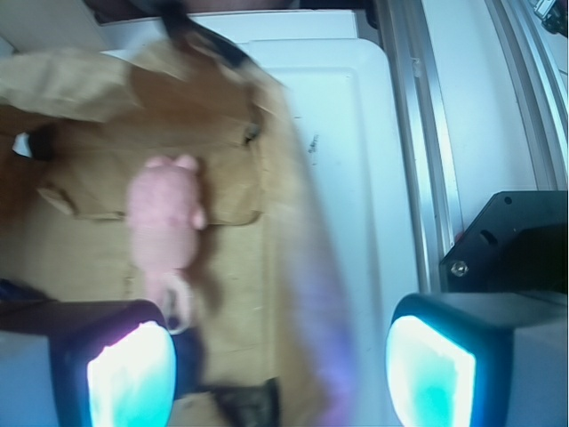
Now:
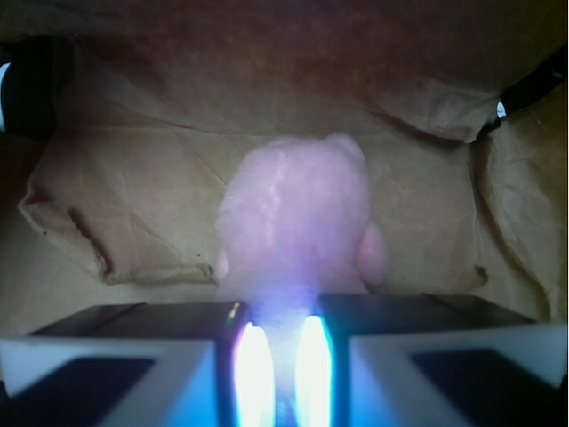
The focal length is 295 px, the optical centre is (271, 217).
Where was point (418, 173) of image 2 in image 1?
[232, 163]
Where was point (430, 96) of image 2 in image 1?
[225, 124]
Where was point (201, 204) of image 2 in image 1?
[120, 185]
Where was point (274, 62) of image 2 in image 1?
[151, 112]
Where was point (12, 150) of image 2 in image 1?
[36, 165]
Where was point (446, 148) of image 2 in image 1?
[251, 148]
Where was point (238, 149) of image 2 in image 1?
[140, 156]
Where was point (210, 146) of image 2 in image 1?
[126, 156]
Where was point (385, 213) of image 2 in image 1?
[208, 186]
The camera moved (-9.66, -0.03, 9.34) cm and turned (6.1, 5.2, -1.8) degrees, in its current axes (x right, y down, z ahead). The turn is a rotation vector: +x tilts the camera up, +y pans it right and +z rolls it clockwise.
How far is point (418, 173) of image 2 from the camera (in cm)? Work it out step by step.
Match in image 1: (232, 163)
Lens distortion: small
Without the rotation = (232, 163) rotated by (-6.1, -5.2, 1.8) degrees = (206, 193)
Disparity in x = 206 - 418 = -212 px
Pixels from centre = 206 - 271 = -65 px
Depth = (focal length · move right - pixels from centre · move ahead) / disparity = (295 · (-9.66) - (-65) · 9.34) / (-212) = (-2849.7 - (-607.1)) / (-212) = -2242.6 / (-212) = 10.6 cm
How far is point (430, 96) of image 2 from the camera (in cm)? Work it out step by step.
Match in image 1: (225, 124)
Lens distortion: too large to triangulate
Estimated depth ≈ 9.3 cm
